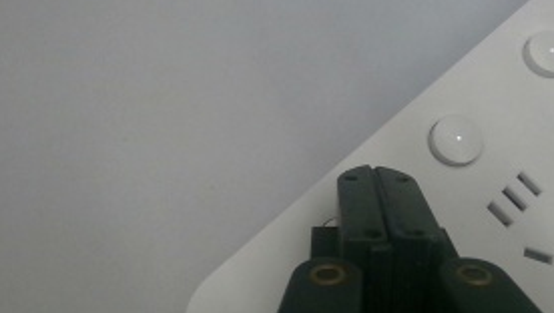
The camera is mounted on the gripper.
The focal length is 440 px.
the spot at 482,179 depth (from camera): 11.2 cm
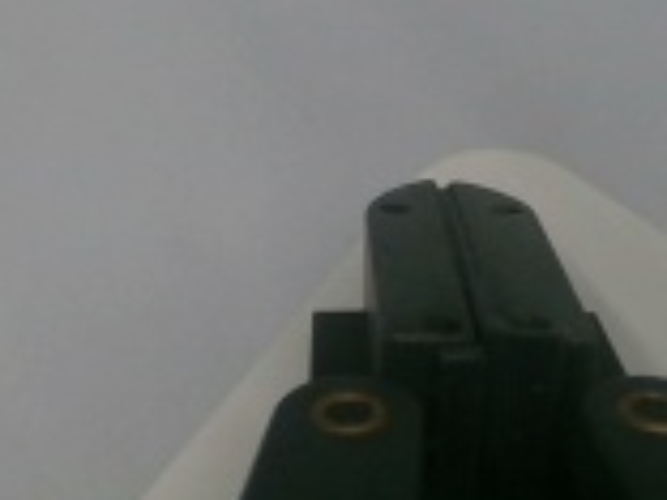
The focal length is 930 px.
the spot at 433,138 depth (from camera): 16.2 cm
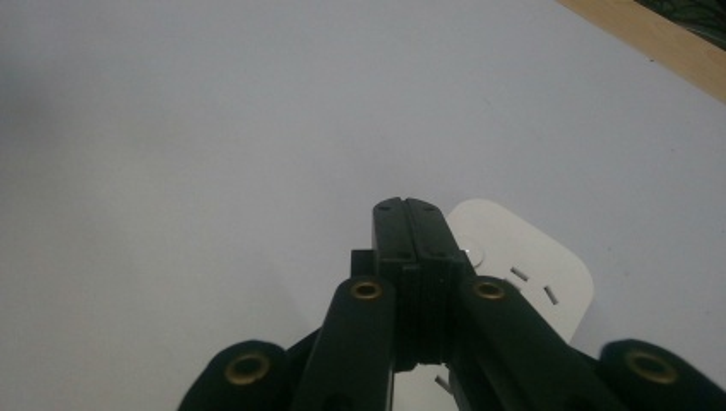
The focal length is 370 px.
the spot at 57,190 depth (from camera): 20.5 cm
